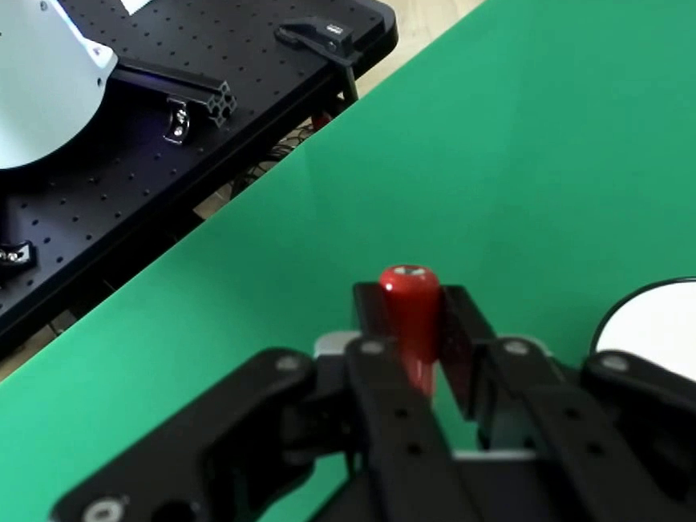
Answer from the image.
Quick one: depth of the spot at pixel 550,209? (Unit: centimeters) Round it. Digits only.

40

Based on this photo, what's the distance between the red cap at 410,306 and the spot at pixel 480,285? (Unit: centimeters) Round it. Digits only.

23

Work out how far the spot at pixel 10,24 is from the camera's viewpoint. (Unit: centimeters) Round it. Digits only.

45

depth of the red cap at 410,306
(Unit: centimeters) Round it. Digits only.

17

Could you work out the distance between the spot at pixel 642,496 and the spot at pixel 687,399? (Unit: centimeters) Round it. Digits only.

4

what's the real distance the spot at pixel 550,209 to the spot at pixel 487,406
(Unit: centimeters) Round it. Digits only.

30

